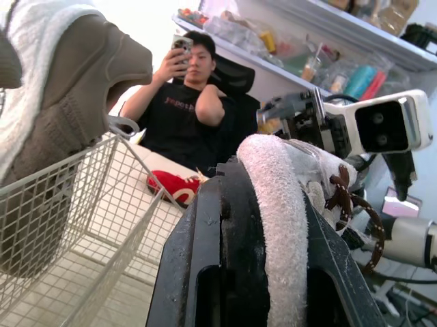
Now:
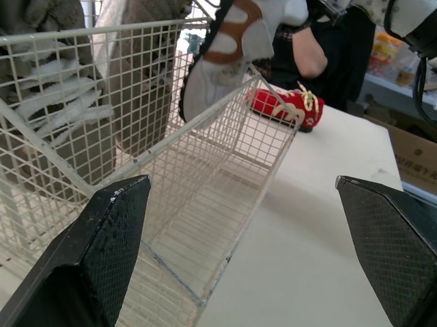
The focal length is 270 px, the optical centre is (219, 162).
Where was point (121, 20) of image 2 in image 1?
[21, 145]
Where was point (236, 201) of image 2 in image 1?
[135, 310]
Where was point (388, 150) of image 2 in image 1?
hidden
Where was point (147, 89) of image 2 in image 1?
[44, 212]
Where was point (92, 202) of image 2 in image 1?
on the gripper
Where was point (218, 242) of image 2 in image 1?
out of view
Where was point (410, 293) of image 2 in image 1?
on the gripper
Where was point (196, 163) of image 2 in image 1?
[94, 276]
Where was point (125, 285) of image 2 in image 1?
on the gripper
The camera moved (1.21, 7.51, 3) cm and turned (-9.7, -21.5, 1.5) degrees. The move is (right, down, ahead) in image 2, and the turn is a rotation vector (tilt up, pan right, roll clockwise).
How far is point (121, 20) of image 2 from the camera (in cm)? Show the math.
Match in image 1: (21, 145)
Lens distortion: small
Without the rotation = (21, 145) rotated by (9.7, 21.5, -1.5) degrees = (145, 108)
Parallax in y = 108 - 20 = 88 px
Pixels from centre = 108 - 162 = -54 px
Depth = (focal length * move down - pixels from centre * move ahead) / parallax = (270 * 7.51 - (-54) * 3) / 88 = (2027.7 - (-162)) / 88 = 2189.7 / 88 = 24.9 cm
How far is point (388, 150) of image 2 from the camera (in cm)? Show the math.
Match in image 1: hidden, so can't triangulate
Depth ~ 59.0 cm
